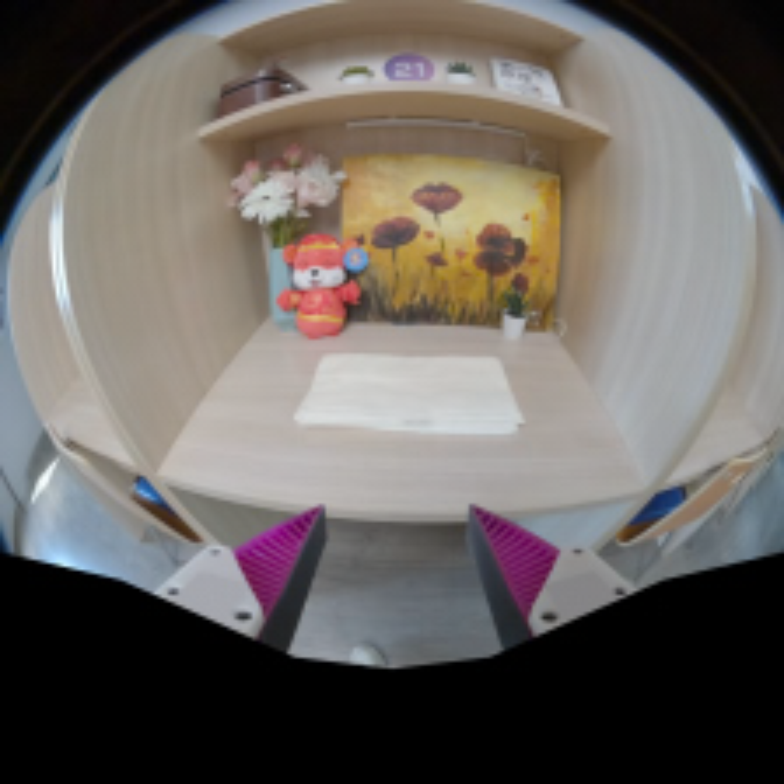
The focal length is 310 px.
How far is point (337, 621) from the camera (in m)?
0.794
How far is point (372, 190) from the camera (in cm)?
55.5
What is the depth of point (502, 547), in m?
0.105
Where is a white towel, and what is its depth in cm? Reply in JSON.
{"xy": [456, 397], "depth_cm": 47.8}
